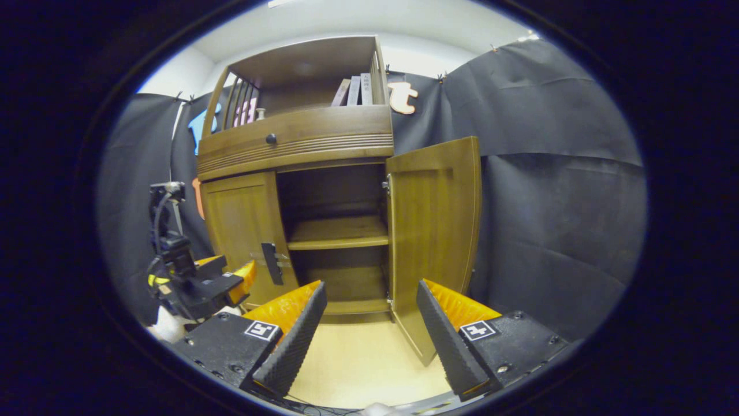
Prompt: Which object lies further away from the lens, the cabinet at (300, 138) or the surface at (490, 130)? Use a full sentence.
Response: Of the cabinet at (300, 138) and the surface at (490, 130), the more distant from the viewpoint is the surface at (490, 130).

Prompt: depth of the surface at (421, 261)
Use a full sentence.
Response: The surface at (421, 261) has a depth from the camera of 11.6 inches.

Prompt: What is the depth value of the surface at (296, 232)? Use a full sentence.
Response: The image puts the surface at (296, 232) at a depth of 22.4 inches.

Prompt: What's the camera's distance to the surface at (429, 268)? Use a full sentence.
Response: In camera coordinates, the surface at (429, 268) has a depth of 10.3 inches.

Prompt: camera distance: the surface at (301, 102) less than the surface at (383, 95)? Return a boolean.
Response: false

Prompt: The surface at (493, 101): less than 50 inches from camera? Return a boolean.
Response: true

Prompt: How far apart are the cabinet at (300, 138) and the surface at (421, 261) in real space, point to point? Use a full sentence.
Response: Going straight from the cabinet at (300, 138) to the surface at (421, 261) covers 15.1 inches.

